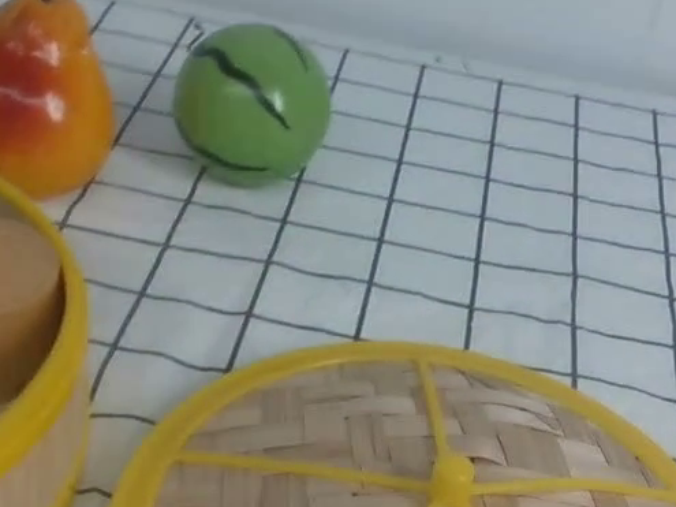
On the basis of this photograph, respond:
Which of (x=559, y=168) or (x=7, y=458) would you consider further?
(x=559, y=168)

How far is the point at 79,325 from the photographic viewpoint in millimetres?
427

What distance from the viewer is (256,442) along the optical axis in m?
0.449

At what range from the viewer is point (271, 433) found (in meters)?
0.453

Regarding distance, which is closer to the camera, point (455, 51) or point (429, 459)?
point (429, 459)

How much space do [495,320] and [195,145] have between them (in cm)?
17.6

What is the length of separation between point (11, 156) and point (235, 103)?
0.354 feet

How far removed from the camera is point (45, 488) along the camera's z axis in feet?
1.337

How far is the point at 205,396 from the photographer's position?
47.4 centimetres

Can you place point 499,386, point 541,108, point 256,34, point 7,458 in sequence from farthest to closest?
1. point 541,108
2. point 256,34
3. point 499,386
4. point 7,458

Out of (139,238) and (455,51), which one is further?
(455,51)

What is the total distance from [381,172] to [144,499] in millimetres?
296

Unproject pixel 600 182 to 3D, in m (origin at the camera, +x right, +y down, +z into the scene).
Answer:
(0.146, -0.039, 0.690)

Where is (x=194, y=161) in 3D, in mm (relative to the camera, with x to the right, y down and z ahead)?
(-76, -48, 664)

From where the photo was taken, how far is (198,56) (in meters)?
0.618

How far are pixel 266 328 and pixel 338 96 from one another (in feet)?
0.776

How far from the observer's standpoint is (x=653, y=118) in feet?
2.511

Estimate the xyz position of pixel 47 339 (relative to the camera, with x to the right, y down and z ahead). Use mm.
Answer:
(-103, 31, 441)

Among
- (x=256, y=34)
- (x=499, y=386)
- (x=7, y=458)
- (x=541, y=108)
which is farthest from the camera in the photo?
(x=541, y=108)

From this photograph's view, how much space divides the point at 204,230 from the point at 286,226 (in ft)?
0.134

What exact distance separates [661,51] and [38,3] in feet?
1.342

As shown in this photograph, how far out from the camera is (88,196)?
0.626 meters

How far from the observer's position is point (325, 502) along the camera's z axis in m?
0.421
